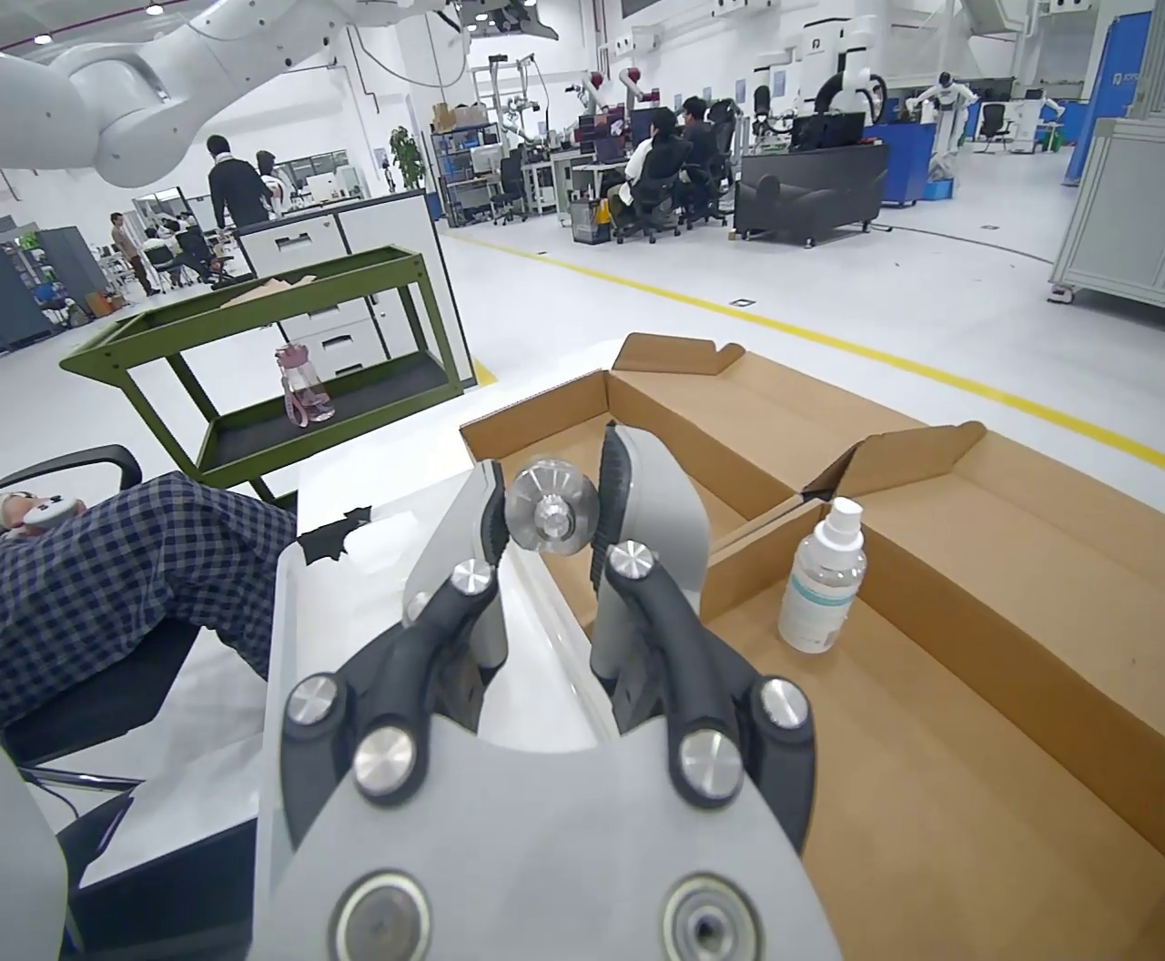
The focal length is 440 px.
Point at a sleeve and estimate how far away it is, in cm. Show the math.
Pixel: (633, 171)
Edge pixels: (629, 181), (646, 139)
Apparent size = √((646 − 629)² + (181 − 139)²) = 45 px
Actual size ≈ 41.2 cm
Distance = focal length × actual size / apparent size = 440 × 41.2 / 45 = 402.8 cm
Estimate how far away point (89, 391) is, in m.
3.152
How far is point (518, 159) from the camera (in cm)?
591.2
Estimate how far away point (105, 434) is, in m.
2.464
